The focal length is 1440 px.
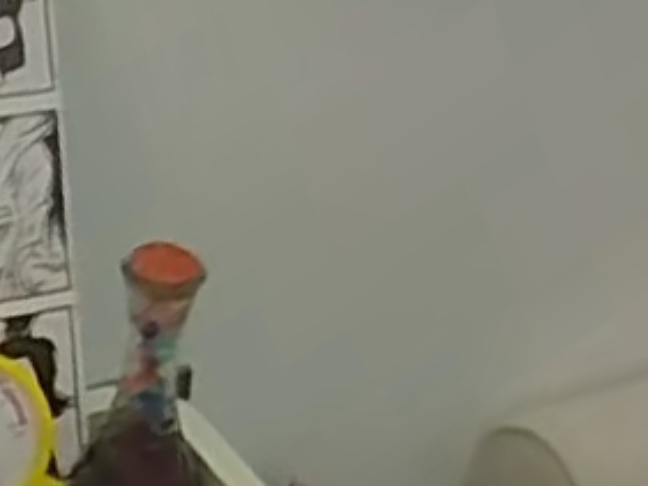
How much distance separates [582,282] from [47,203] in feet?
3.067

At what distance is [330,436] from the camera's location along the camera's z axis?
117.4 cm

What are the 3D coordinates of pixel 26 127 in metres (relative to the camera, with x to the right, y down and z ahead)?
(-0.143, -0.056, 0.680)

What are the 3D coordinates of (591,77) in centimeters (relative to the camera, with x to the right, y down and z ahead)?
(26.0, -16.2, 144.1)

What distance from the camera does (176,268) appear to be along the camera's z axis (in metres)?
0.638

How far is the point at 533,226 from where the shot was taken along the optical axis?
1.565m

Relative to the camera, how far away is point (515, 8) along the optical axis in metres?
1.438

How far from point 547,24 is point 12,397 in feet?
2.914

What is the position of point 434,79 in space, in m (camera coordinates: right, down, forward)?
(0.113, -0.168, 1.496)

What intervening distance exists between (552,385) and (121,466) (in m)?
0.995

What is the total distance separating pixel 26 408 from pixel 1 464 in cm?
2.9

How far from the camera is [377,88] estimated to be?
155.6 centimetres

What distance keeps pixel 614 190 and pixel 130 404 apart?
0.880 metres

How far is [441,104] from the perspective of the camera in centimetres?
152.3

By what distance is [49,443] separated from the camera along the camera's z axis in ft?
2.303

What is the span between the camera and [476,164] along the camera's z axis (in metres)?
1.559

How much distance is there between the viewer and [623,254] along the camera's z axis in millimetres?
1470
